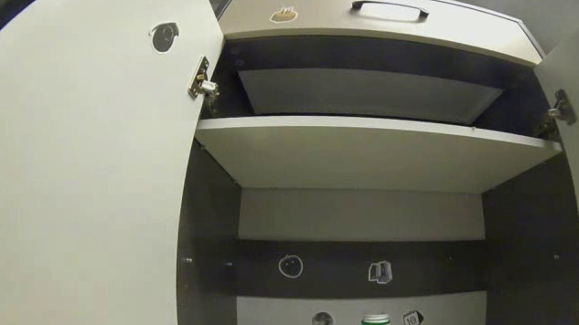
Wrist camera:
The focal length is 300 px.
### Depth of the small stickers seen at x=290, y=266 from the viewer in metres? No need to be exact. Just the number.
0.48

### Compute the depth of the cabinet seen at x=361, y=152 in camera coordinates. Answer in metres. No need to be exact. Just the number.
0.38

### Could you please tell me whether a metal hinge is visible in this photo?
Yes, it is.

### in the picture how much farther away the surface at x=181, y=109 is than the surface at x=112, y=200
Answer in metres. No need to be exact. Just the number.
0.10

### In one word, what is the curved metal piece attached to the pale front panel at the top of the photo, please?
Handle

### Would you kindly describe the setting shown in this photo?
It is a view into an open cabinet with pale doors and a dark interior.

